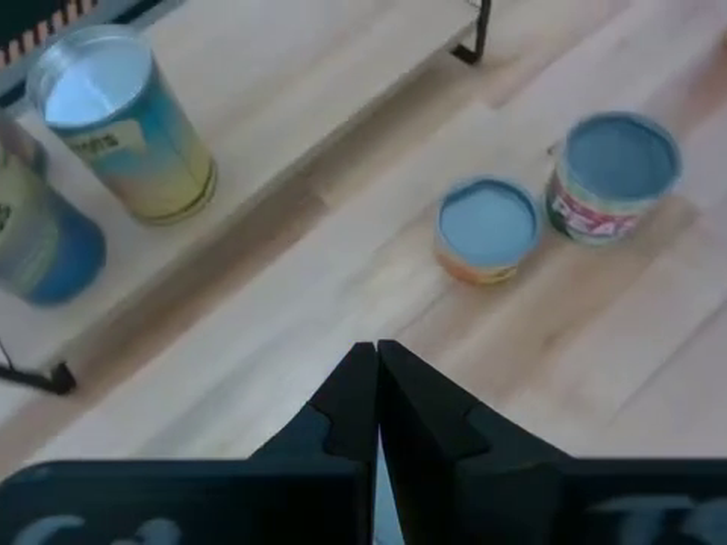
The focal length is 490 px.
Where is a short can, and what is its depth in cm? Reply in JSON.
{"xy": [618, 161], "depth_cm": 29.3}
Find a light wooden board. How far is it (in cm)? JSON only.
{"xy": [282, 67], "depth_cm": 36.5}
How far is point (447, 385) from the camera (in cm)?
8.2
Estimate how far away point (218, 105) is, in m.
0.358
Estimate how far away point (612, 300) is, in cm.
31.4
